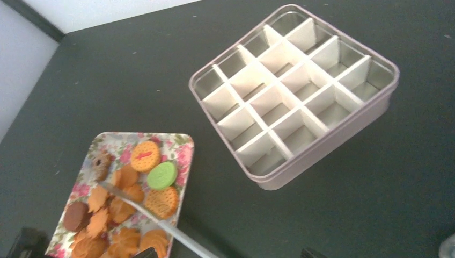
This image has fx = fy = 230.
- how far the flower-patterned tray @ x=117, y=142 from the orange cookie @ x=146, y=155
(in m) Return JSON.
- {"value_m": 0.085}
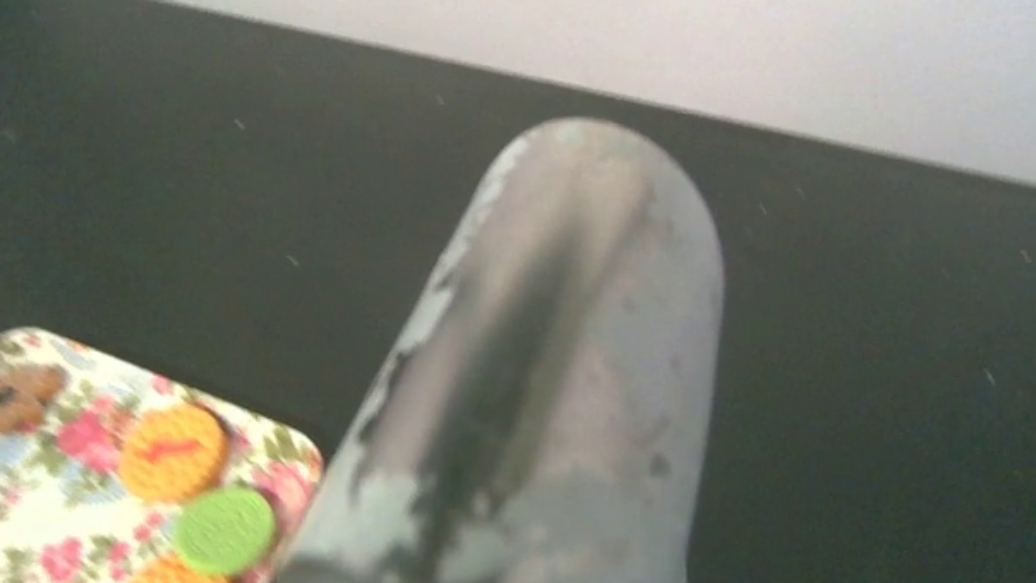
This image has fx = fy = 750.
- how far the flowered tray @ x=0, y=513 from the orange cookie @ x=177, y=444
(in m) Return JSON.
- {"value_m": 0.087}
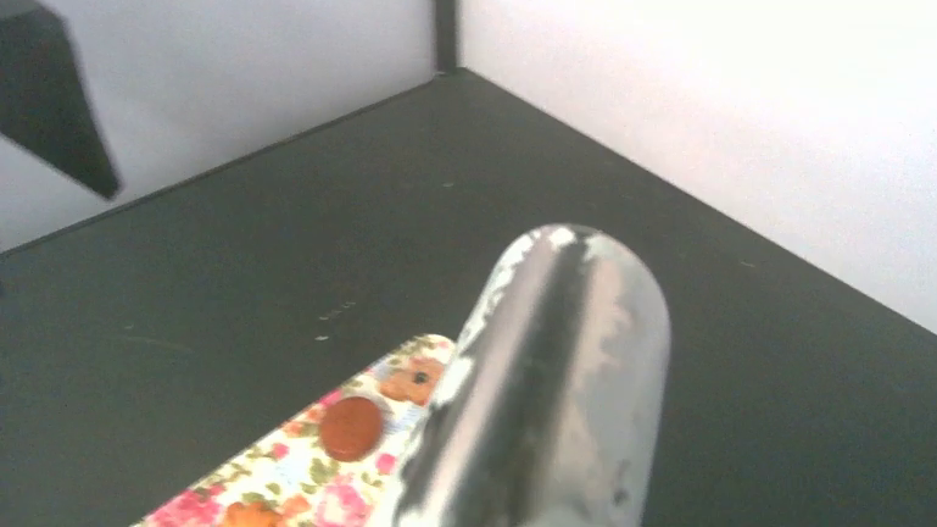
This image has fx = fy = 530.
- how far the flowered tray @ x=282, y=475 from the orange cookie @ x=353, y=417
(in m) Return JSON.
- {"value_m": 0.059}
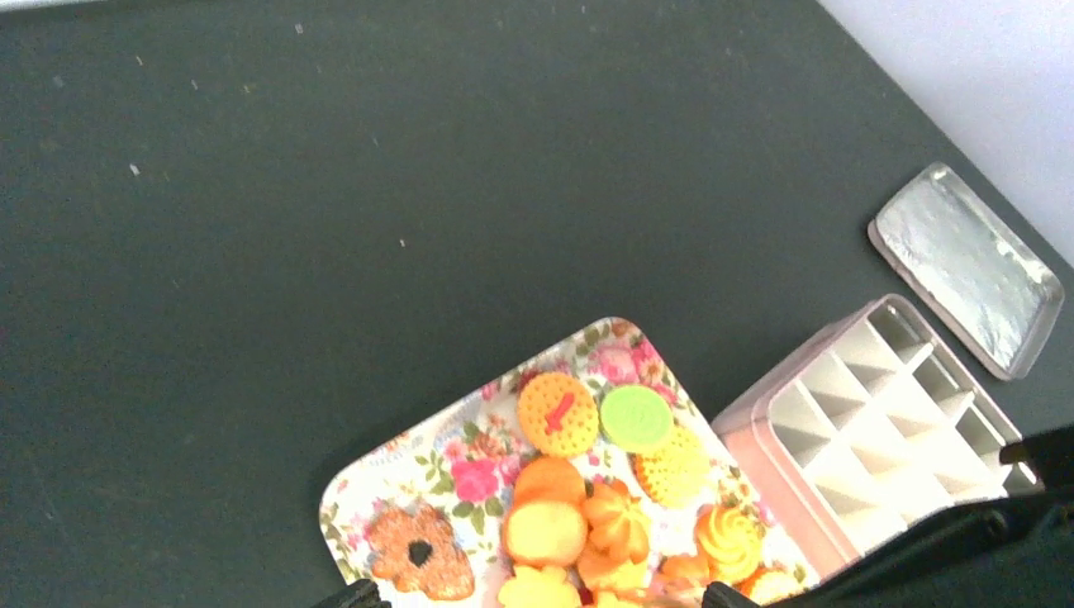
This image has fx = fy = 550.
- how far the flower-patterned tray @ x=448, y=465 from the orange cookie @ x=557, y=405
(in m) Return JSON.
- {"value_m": 0.067}
